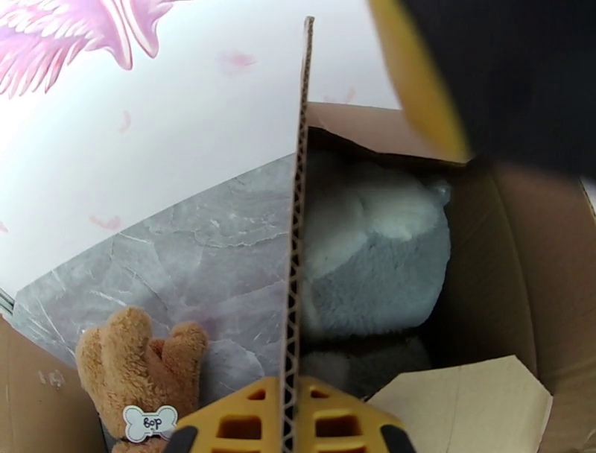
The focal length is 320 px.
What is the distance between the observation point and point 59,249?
50.6 cm

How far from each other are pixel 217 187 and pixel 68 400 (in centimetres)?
43.6

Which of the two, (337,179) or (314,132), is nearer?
(314,132)

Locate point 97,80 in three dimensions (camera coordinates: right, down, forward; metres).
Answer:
(-0.292, -0.228, 0.354)

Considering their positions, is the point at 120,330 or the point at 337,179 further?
the point at 120,330

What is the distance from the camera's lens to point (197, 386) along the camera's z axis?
11.98 inches

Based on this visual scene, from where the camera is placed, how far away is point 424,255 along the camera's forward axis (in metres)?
0.198

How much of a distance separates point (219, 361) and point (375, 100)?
0.526 metres

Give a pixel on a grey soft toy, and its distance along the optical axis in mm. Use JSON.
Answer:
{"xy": [372, 260], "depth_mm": 192}

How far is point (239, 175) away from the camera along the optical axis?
564mm

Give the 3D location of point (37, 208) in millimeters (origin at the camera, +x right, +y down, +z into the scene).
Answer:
(-475, -47, 430)

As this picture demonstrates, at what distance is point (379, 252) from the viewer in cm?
19.3

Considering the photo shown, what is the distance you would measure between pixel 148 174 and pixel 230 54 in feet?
0.800

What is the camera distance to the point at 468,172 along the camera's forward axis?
19.0 cm

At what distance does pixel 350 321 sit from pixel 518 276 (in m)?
0.108

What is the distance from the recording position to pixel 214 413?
6.6 cm

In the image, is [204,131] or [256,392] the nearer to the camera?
[256,392]

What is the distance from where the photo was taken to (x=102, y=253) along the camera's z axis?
0.514 m
